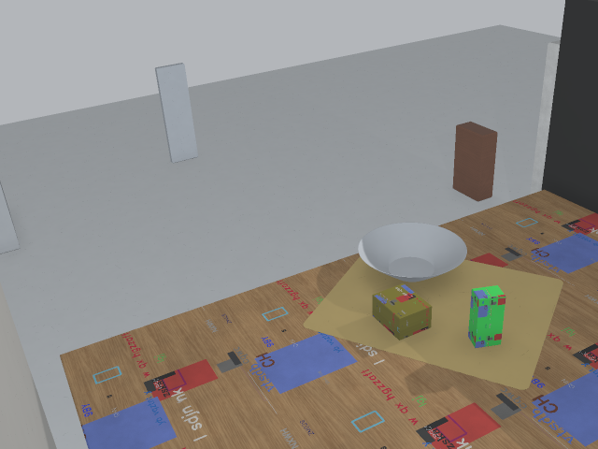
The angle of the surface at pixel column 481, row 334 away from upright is 0 degrees.
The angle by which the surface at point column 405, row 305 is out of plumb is 90 degrees.
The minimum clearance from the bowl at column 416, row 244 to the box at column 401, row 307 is 0.010 m.
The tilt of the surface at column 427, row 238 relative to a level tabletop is 39 degrees.
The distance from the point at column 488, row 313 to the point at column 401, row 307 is 0.123 m.
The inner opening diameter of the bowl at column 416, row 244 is 0.175 m.
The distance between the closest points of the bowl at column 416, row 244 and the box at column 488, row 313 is 0.098 m.
